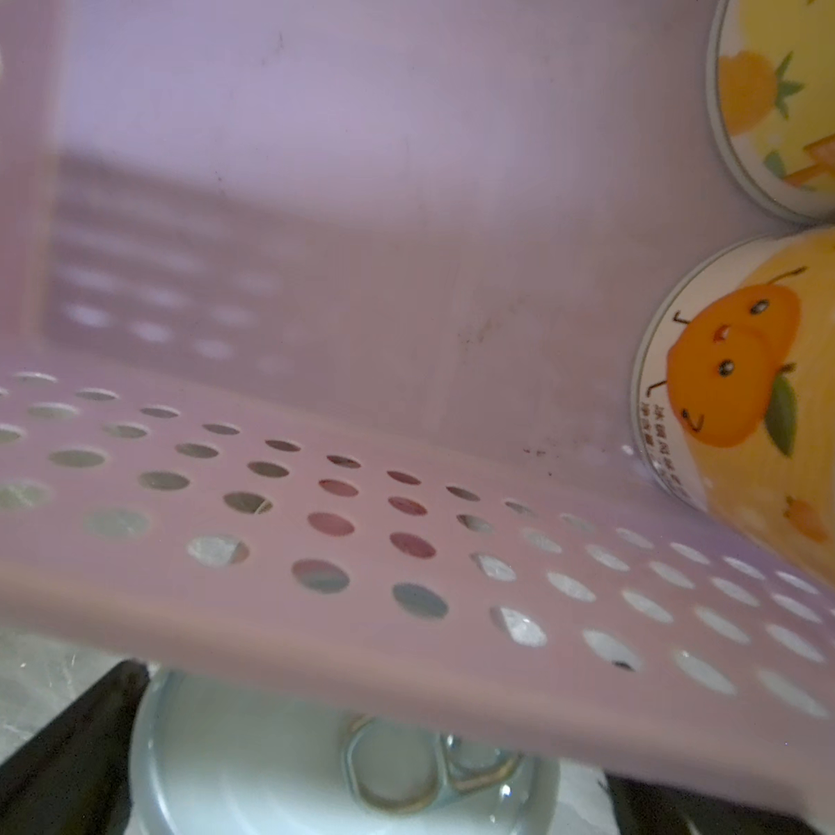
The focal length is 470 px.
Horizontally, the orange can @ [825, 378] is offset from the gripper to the right.
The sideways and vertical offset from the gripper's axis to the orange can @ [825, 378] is 7.4 cm to the right and 5.9 cm up.
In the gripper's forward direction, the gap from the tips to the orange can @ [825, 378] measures 0.9 cm.
